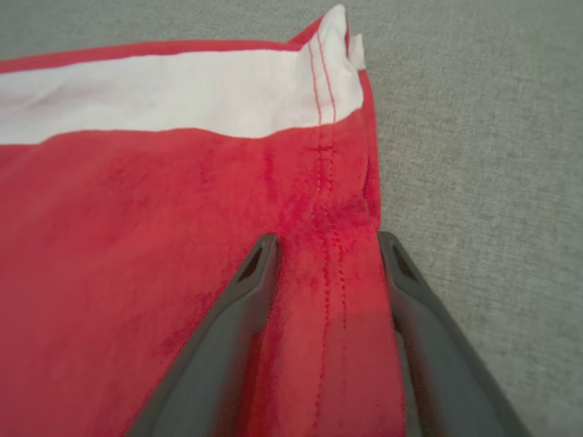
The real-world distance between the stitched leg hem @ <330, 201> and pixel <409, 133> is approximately 1.7 inches.
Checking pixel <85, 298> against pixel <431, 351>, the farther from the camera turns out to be pixel <85, 298>.
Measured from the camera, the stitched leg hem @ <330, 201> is 3.8 inches away.
